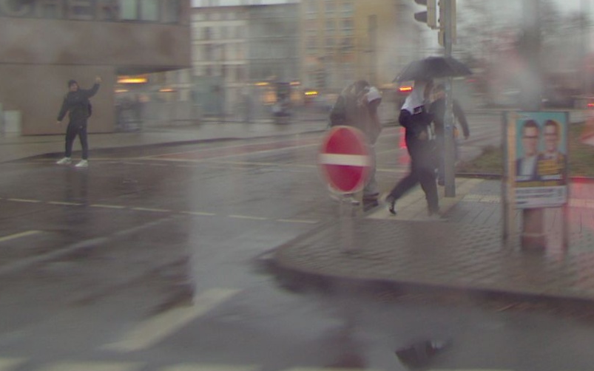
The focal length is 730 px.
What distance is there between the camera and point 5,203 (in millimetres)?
29942

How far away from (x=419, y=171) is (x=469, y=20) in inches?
60.7

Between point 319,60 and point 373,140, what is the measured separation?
2.82 feet

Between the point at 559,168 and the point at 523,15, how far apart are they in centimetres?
159

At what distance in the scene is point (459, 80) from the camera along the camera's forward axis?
6685mm

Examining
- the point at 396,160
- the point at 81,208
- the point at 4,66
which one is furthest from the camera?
the point at 4,66

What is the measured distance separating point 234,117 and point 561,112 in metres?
2.89

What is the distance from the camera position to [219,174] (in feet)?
21.9

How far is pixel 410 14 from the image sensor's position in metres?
6.50

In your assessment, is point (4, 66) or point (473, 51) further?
point (4, 66)

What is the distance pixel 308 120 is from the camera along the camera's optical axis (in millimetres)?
6681

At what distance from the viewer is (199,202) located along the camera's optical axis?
658 centimetres

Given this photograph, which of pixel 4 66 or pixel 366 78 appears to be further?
pixel 4 66

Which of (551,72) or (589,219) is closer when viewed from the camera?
(589,219)

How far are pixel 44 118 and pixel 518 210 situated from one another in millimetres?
27067

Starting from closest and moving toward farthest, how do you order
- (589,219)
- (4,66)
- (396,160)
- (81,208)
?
(589,219)
(396,160)
(81,208)
(4,66)

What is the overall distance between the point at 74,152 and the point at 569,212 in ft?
41.4

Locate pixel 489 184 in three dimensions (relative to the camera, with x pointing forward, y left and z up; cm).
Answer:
(649, -172, 1)

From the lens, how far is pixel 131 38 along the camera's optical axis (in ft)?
104

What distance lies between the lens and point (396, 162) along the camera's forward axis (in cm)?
653

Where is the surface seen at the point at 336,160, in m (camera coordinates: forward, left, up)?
(6.63, -0.36, 0.22)

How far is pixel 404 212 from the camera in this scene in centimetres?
650

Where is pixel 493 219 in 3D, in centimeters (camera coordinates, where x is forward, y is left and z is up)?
(661, -178, -29)
